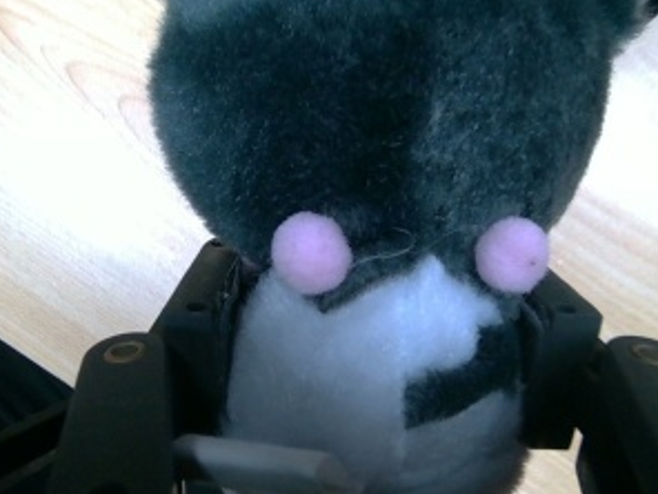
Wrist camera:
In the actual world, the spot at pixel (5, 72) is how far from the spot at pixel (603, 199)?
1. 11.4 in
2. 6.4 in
1
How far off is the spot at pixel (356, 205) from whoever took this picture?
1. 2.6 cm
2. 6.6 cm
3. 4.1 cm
2
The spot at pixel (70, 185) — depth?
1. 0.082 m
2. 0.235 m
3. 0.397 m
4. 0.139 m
2
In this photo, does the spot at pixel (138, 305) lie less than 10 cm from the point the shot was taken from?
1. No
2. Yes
1
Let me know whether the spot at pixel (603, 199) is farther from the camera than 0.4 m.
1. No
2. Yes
1
